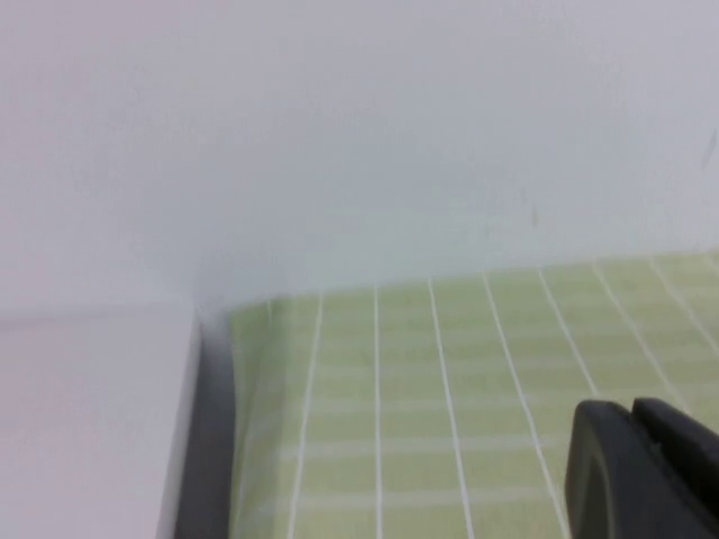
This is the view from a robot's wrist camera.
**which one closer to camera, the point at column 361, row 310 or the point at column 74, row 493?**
The point at column 74, row 493

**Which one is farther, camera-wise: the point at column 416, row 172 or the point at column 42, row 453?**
The point at column 416, row 172

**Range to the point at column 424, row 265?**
61.8 centimetres

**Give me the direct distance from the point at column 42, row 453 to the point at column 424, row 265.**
34.1 centimetres

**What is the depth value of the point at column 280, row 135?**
55.4 centimetres

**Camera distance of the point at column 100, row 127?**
54.5 centimetres

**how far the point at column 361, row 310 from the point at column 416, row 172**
12.7 centimetres

